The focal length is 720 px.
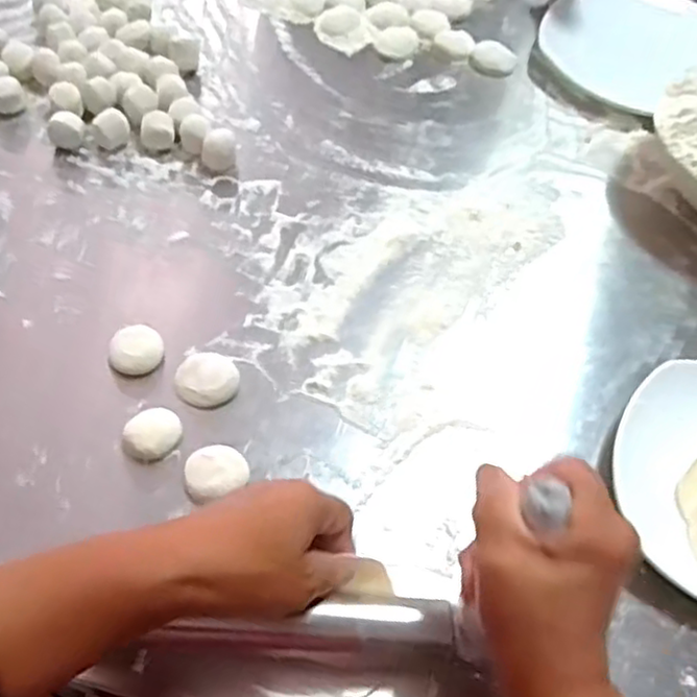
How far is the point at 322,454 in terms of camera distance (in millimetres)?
455

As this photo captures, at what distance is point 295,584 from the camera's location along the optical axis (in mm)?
313

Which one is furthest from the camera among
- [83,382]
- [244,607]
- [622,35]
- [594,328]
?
[622,35]

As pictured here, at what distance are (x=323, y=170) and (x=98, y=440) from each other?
0.296m

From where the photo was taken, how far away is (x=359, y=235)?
0.579m

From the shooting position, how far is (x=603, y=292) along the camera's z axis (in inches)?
22.36

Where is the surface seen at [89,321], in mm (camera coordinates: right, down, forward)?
(-186, -15, 505)

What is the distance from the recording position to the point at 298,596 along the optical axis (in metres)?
0.315

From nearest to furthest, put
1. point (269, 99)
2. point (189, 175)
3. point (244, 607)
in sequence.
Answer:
point (244, 607) → point (189, 175) → point (269, 99)

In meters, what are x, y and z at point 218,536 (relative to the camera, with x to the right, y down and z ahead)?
(-0.057, 0.082, 0.295)

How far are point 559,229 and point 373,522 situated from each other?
11.68 inches

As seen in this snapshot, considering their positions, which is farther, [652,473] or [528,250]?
[528,250]

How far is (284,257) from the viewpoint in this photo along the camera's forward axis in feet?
1.835

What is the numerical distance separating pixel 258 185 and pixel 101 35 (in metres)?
0.208

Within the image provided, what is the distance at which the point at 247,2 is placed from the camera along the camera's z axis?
750 mm

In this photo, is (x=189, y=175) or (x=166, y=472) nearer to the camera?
(x=166, y=472)

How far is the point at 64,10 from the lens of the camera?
2.233ft

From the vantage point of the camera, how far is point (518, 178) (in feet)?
2.095

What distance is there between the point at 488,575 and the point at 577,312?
0.284 m

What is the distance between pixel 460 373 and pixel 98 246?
0.925 feet

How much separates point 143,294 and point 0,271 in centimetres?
10.7

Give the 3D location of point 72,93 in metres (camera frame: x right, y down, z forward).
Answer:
(-0.230, -0.199, 0.622)

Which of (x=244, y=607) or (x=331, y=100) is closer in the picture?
(x=244, y=607)
